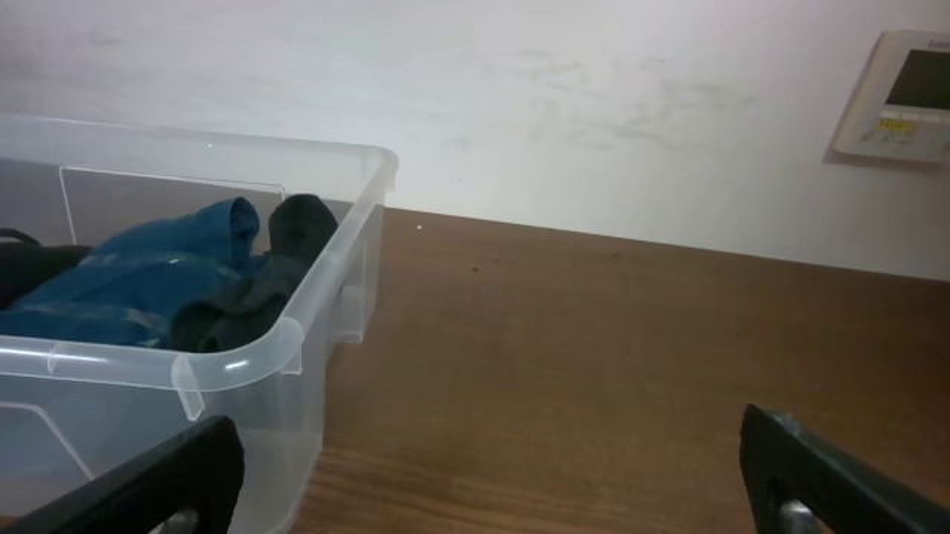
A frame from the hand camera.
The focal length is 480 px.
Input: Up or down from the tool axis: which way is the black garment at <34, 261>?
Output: Down
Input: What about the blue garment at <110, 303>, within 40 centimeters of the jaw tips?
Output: Yes
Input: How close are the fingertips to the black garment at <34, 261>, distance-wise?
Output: Approx. 40.8 centimeters
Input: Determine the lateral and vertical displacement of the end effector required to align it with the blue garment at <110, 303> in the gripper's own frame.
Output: Left 22.8 centimeters, down 7.5 centimeters
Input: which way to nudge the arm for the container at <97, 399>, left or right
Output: Left
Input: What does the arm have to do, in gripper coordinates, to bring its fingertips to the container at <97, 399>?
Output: Left 14.4 centimeters, down 5.2 centimeters, forward 7.2 centimeters
